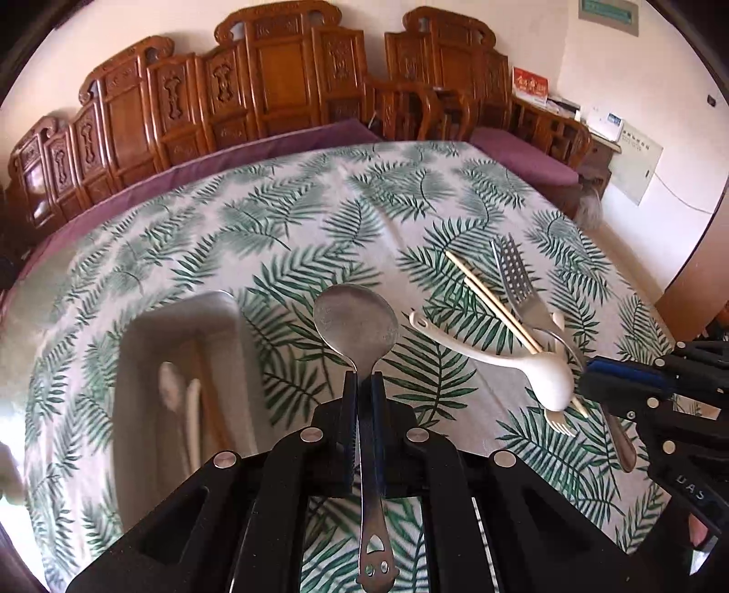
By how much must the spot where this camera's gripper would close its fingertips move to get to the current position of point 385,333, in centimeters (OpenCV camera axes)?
(1.0, -2.4, 0.3)

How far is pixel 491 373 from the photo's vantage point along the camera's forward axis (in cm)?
22.3

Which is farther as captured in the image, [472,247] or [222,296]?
[472,247]

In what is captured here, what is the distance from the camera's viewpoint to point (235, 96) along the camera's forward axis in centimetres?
78.7

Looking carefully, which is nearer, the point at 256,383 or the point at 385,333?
the point at 385,333

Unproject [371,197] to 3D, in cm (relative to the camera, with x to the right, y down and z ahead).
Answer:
(1.0, -16.7, 39.1)

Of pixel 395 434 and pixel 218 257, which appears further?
pixel 218 257

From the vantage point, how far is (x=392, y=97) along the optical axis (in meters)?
0.725

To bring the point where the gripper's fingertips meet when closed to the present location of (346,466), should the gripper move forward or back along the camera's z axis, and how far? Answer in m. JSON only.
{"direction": "back", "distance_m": 0.059}

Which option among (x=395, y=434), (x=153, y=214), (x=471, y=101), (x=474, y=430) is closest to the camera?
(x=395, y=434)

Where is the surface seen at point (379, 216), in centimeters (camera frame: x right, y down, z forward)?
(2.1, -12.5, 35.8)

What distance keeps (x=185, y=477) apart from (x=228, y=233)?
30.3 cm

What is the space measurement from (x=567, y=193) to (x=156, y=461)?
1365mm

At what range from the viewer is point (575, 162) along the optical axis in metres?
0.856

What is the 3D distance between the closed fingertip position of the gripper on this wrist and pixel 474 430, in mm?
121

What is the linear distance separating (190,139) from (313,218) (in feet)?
3.245

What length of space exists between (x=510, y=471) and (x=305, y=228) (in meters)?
0.339

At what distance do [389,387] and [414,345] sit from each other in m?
0.046

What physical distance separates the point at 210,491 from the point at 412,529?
0.160 m

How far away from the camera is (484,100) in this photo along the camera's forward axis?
40.64 inches

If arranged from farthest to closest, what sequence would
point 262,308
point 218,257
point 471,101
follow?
point 471,101, point 218,257, point 262,308

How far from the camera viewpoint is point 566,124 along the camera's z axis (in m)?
0.793

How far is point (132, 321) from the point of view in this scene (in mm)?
185

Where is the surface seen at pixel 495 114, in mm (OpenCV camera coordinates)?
(693, -1034, 1090)

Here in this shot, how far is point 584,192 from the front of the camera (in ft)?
3.701

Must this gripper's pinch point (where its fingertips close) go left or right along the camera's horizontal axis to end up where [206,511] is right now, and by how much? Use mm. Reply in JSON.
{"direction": "left", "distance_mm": 37}

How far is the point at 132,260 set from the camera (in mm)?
320
